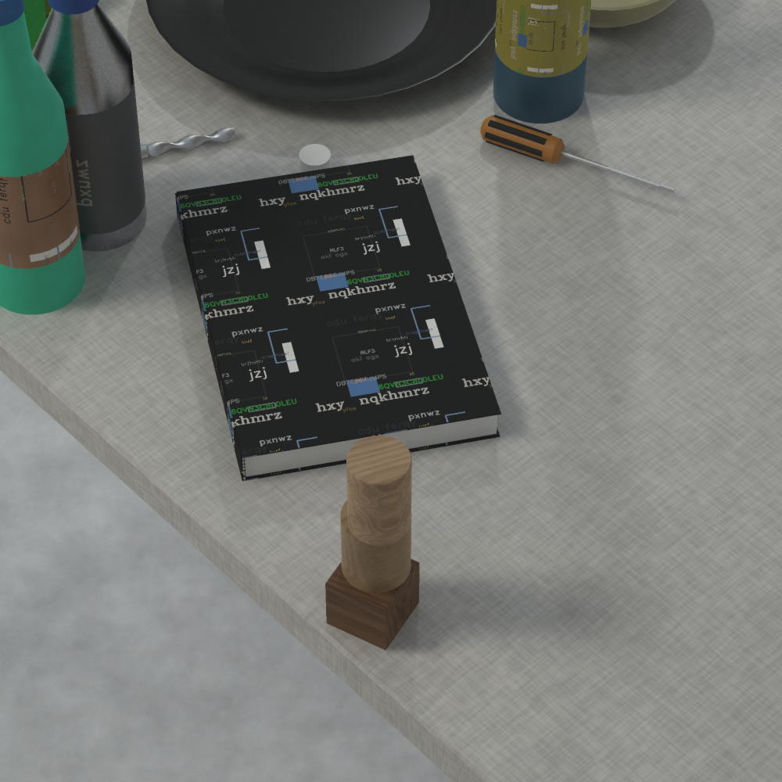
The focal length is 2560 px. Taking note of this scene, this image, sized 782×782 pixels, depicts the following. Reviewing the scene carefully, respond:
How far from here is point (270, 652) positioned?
2.344m

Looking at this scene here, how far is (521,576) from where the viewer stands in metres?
1.421

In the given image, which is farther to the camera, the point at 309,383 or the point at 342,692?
the point at 342,692

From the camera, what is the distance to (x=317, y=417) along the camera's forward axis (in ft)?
4.824

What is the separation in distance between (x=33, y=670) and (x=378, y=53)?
0.847 meters

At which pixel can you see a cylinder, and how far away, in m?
(379, 489), 1.299 m

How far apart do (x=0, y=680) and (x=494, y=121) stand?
0.910m

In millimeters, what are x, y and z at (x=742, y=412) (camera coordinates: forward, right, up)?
(1502, 207, -13)

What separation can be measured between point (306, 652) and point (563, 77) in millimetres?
849

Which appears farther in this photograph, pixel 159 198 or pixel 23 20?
pixel 159 198

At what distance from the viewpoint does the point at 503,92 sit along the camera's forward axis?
5.462ft

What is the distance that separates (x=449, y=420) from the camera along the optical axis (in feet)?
4.821

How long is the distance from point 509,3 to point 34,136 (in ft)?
1.093

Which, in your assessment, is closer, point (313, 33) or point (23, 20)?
point (23, 20)

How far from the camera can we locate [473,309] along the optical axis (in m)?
1.557

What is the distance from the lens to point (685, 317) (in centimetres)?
155.3

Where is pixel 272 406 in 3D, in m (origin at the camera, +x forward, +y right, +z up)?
(1.476, -0.068, -0.009)

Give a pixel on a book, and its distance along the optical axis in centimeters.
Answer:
[333, 316], 152.4 centimeters

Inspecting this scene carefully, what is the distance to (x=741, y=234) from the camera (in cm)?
160.1
